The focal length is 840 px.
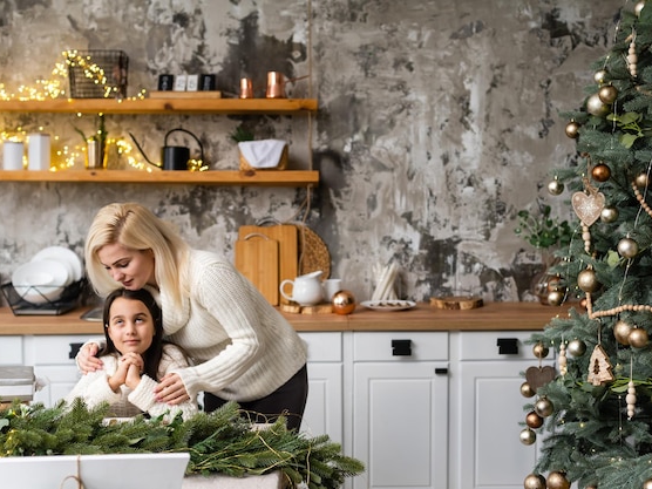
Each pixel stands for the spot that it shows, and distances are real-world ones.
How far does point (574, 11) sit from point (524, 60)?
0.34 meters

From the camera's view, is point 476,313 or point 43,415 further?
point 476,313

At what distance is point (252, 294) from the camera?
2.61 meters

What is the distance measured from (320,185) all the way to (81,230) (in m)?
1.22

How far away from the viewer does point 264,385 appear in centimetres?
270

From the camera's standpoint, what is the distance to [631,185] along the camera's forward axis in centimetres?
245

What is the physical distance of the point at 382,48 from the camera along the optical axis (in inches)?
164

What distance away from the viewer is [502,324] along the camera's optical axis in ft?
12.2

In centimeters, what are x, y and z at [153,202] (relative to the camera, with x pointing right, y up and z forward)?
(-87, 21, 424)

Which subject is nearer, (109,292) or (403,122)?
(109,292)

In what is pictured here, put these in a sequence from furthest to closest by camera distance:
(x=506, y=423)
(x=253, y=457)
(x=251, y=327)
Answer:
(x=506, y=423)
(x=251, y=327)
(x=253, y=457)

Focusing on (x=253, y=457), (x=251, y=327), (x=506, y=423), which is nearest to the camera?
(x=253, y=457)

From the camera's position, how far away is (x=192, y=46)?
416 cm

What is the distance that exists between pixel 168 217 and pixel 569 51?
7.11ft

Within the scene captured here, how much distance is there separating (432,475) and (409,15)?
2.20m

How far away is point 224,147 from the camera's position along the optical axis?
420 centimetres

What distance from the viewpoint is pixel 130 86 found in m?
4.18

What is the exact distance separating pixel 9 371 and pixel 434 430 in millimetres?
1951

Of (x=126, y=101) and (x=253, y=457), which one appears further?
(x=126, y=101)

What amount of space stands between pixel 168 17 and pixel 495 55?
163 cm

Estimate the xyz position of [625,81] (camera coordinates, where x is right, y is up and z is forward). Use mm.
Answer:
(874, 476, 2461)

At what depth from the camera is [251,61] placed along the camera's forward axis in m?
4.17

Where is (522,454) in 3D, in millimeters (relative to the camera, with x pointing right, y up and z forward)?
(874, -934, 3754)
